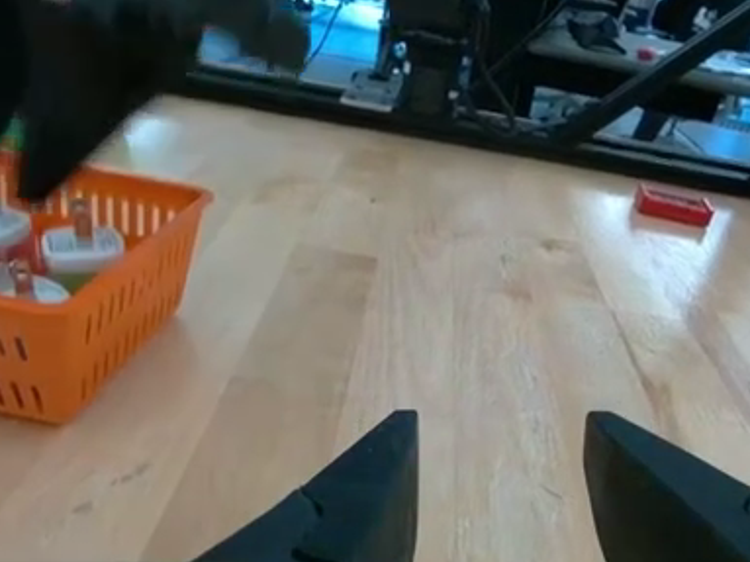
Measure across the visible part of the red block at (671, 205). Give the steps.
Actual size: about 6.3 cm
Edge pixels: (637, 198), (712, 215)
Size in the image = sqrt((712 - 637)^2 + (215 - 198)^2) = 77 px
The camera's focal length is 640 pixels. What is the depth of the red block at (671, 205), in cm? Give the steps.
Distance = focal length * actual size / size in the image = 640 * 6.3 / 77 = 52.4 cm
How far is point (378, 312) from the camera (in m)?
0.323
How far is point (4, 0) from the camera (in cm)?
22.0
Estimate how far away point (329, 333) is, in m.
0.298
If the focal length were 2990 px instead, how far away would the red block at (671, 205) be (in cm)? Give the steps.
Distance = focal length * actual size / size in the image = 2990 * 6.3 / 77 = 244.6 cm
